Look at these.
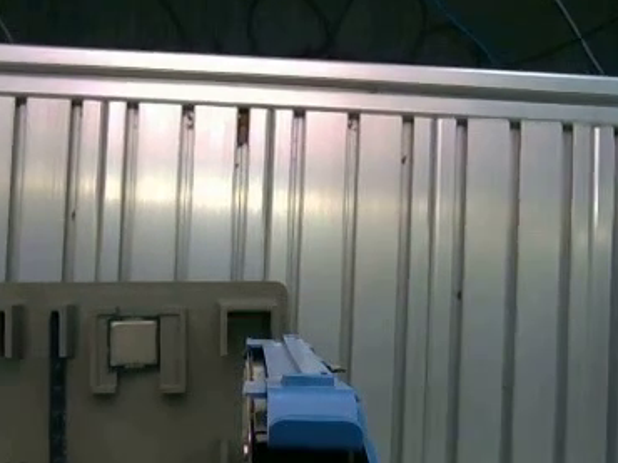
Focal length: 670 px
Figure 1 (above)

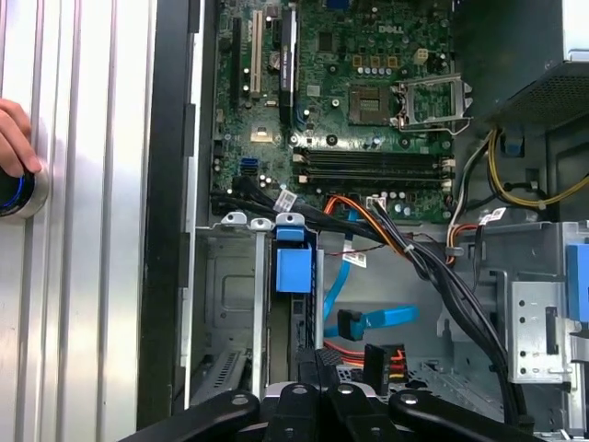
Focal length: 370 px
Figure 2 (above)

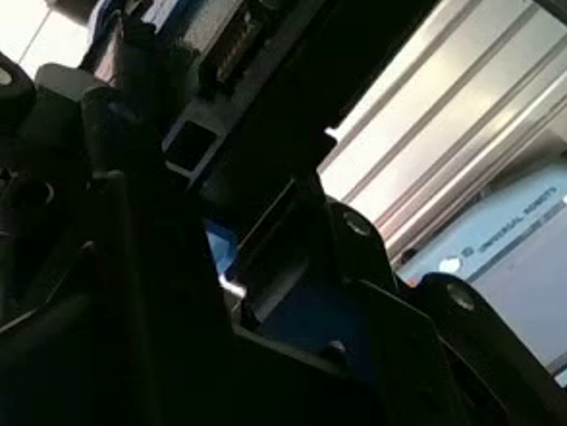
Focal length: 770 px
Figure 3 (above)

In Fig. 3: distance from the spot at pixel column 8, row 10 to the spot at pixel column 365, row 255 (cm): 50.6
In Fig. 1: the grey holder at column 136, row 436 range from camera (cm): 44.5
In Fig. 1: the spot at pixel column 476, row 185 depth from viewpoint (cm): 49.8
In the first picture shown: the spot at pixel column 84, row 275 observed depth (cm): 45.9
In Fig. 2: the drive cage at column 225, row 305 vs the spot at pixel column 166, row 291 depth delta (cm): 16.8
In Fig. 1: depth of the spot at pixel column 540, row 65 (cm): 141.1
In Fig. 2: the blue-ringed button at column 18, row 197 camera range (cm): 35.2
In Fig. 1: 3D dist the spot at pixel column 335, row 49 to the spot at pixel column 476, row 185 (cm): 93.0
